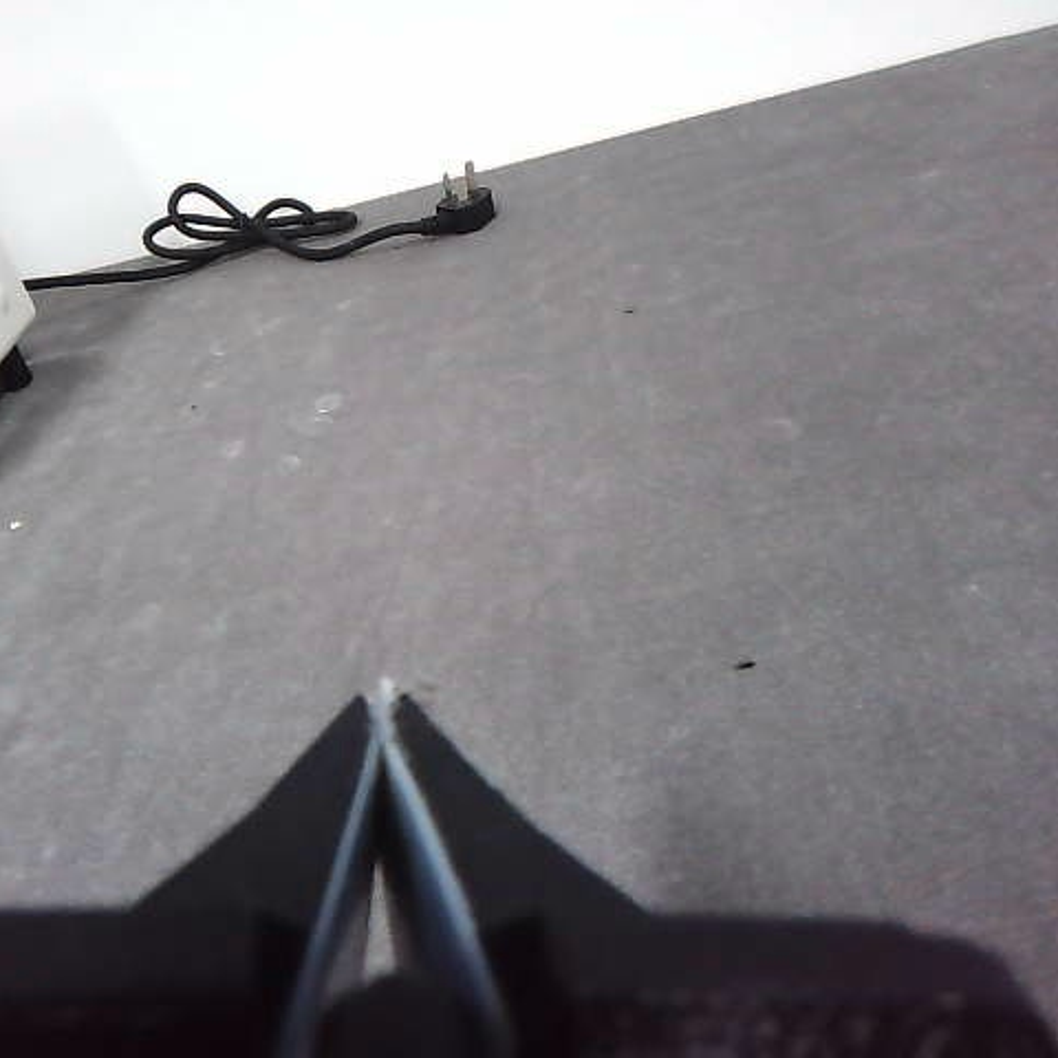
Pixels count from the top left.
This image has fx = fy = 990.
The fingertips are 11.6 cm off the table.
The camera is 21.0 cm above the table.
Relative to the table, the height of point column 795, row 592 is 0.0 cm.
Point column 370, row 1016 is 12.1 cm above the table.
